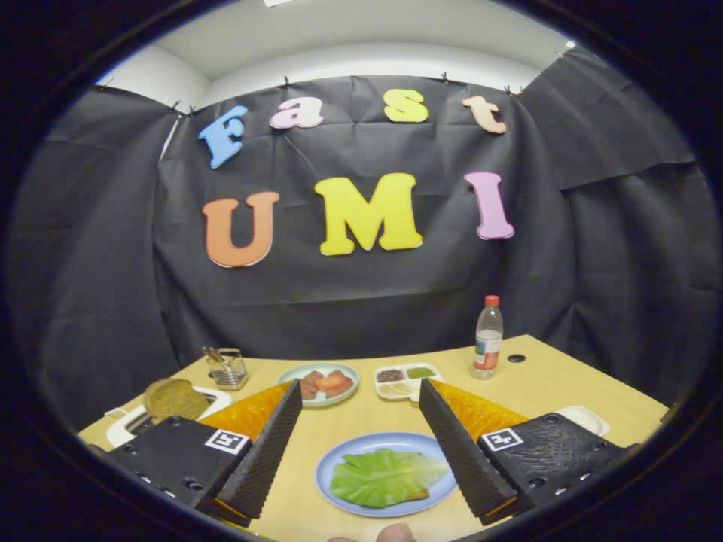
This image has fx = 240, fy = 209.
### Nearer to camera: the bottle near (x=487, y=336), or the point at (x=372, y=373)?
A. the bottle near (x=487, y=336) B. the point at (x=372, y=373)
A

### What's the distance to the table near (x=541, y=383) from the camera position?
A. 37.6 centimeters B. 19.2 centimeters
A

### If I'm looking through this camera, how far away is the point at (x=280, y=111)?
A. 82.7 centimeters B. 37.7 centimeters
A

